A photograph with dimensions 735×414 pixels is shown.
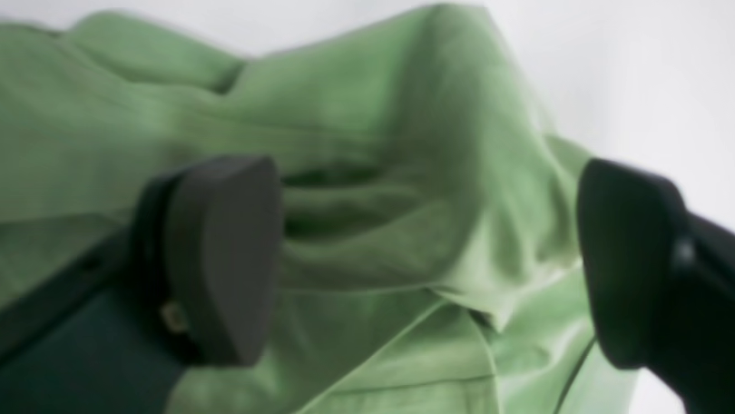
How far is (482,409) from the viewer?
18.3cm

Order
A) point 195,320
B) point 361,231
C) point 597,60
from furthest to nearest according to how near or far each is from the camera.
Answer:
point 597,60 > point 361,231 > point 195,320

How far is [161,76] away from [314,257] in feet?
0.29

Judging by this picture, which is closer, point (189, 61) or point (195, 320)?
point (195, 320)

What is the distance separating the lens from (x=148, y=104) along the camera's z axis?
0.18 m

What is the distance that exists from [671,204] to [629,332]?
2.3 centimetres

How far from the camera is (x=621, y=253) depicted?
0.08 m

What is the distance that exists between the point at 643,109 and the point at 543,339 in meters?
0.12

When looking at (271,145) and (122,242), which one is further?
(271,145)

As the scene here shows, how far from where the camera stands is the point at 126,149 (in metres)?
0.17

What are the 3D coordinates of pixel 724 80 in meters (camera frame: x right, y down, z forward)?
(0.170, -0.061, 0.219)

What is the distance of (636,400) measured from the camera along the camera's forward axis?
0.677ft

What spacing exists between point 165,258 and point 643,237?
0.236 feet

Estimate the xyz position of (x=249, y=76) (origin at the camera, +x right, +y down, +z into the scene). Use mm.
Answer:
(-42, -47, 188)

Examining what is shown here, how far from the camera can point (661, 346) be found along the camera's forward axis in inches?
2.90

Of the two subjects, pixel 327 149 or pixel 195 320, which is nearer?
pixel 195 320

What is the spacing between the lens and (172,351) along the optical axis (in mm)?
83

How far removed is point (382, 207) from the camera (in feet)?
0.47

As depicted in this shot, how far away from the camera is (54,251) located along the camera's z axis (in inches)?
6.47

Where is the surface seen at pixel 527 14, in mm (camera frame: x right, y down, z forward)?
(69, -82, 209)

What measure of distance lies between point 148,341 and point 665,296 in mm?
78

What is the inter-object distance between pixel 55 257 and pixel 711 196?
26.3cm

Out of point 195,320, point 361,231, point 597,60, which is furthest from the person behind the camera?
point 597,60
